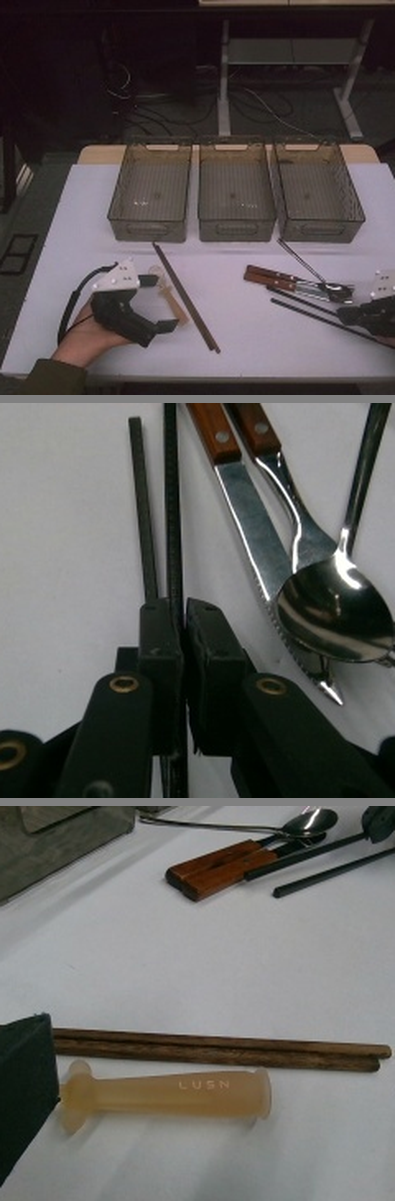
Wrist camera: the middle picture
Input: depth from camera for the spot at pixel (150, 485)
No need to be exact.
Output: 6 inches.
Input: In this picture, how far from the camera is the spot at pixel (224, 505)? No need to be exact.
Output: 6 inches.
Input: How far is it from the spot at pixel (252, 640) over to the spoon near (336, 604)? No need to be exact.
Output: 1 inch.
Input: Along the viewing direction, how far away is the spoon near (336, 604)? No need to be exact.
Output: 5 inches.
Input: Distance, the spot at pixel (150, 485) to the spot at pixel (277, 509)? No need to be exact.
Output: 2 inches.
